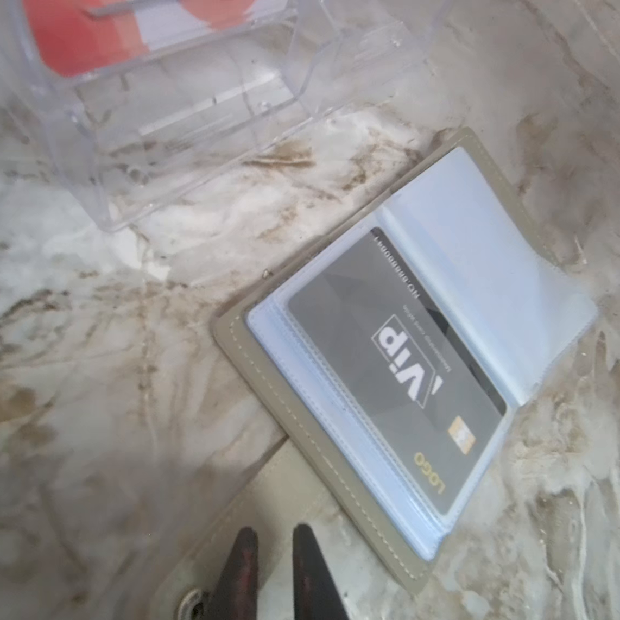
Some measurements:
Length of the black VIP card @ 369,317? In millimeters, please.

about 87 millimeters

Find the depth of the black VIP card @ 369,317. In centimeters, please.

about 13.2 centimeters

